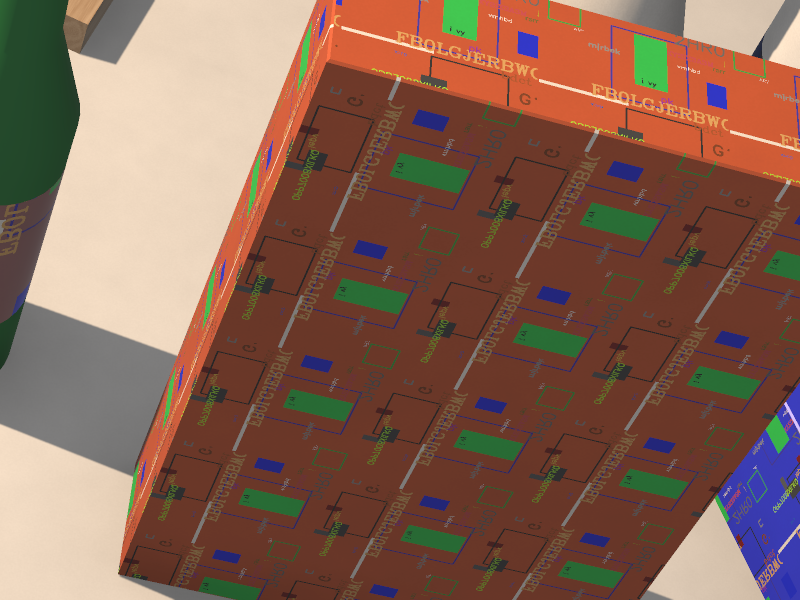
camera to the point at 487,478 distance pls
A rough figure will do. About 82 cm
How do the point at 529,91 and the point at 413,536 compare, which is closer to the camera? The point at 529,91
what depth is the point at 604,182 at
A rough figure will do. About 70 cm
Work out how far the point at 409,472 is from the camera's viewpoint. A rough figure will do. About 82 cm
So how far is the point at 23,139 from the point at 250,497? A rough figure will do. About 15 cm
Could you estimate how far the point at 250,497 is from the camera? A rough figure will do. About 84 cm
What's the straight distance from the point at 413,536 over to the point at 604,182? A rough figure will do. About 20 cm
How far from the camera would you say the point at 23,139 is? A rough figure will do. About 80 cm
